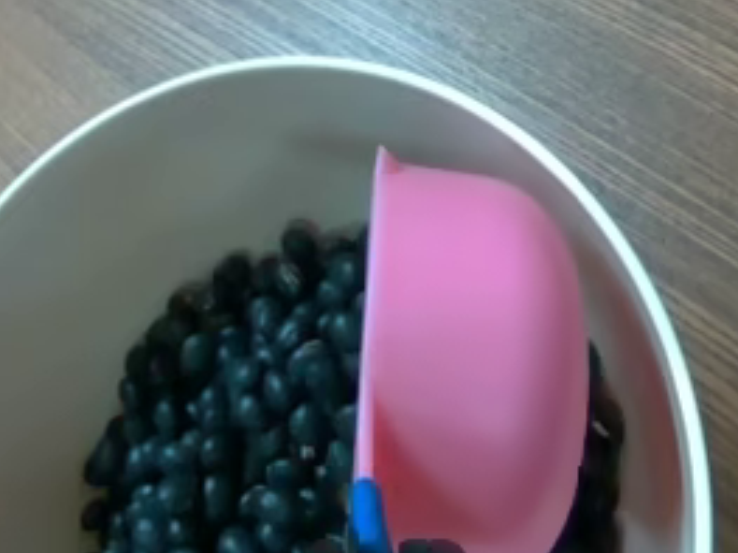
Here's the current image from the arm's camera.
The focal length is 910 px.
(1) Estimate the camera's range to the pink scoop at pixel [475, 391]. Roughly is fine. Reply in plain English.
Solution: I'd estimate 12 cm.
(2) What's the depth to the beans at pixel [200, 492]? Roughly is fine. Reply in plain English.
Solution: Estimated at 21 cm.
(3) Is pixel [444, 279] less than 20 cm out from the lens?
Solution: Yes
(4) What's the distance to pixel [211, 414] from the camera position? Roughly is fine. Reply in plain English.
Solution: It's 22 cm away.
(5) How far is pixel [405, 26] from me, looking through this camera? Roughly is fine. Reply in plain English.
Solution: 29 cm, roughly.
